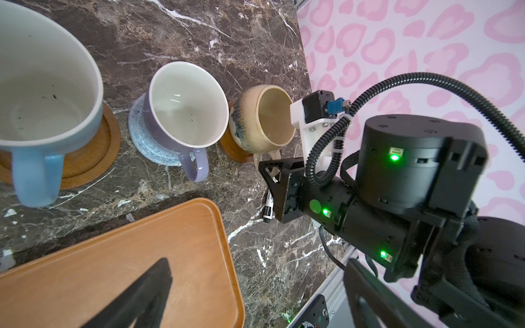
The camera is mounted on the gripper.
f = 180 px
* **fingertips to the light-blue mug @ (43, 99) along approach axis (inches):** 5
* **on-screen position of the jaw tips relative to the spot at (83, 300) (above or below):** above
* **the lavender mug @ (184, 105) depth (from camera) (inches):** 11
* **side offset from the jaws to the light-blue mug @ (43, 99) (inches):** left by 8
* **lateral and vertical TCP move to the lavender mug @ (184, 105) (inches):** left by 4 and up by 1
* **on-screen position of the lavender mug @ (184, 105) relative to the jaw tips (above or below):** above
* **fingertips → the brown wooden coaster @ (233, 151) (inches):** 9
